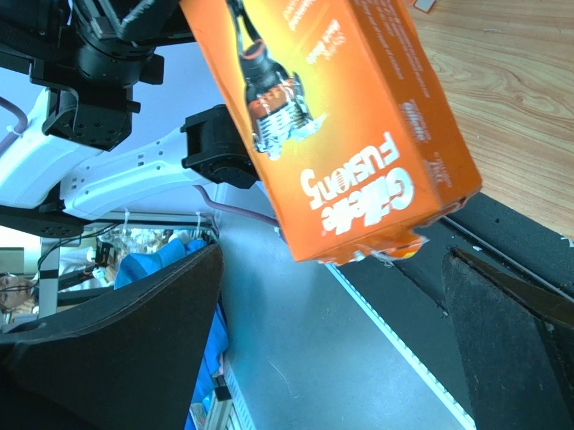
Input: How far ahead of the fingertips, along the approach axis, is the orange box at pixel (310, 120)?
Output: 0.041 m
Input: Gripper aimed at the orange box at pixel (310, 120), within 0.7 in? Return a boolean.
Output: False
